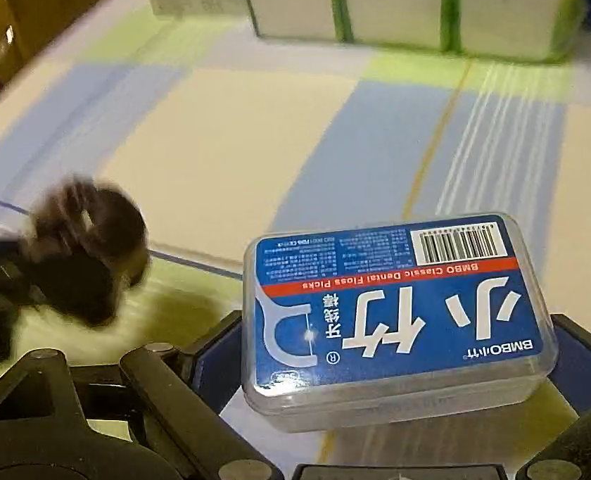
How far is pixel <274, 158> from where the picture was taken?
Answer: 33 cm
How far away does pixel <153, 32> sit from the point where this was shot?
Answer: 48 cm
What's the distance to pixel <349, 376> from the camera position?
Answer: 12 cm
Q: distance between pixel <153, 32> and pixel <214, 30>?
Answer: 7 cm
